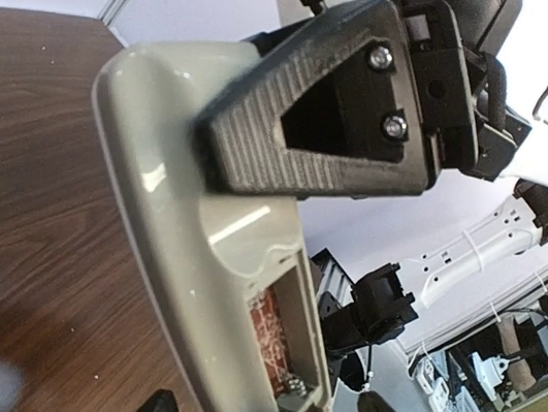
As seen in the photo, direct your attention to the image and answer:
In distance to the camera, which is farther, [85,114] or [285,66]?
[85,114]

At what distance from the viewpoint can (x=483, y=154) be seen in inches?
7.58

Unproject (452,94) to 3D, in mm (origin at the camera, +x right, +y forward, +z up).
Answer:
(62, 106, 39)

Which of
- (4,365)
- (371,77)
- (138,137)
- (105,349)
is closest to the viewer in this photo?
(138,137)

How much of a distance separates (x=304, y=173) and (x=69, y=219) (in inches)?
11.73

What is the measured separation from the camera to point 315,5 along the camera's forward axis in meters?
0.120

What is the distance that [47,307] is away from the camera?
0.743 feet

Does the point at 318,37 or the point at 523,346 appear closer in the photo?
the point at 318,37

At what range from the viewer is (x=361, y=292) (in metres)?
0.437

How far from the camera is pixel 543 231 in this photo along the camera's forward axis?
1.089ft

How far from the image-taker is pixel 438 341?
0.641 meters

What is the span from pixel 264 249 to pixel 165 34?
0.728 metres

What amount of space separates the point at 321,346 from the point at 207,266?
5.5 cm

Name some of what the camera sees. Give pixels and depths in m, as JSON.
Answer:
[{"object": "remote", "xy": [182, 281], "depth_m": 0.067}]

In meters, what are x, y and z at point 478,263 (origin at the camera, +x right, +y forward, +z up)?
(0.247, 0.365, -0.066)

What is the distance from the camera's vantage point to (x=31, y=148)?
0.993 feet

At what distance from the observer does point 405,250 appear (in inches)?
25.20
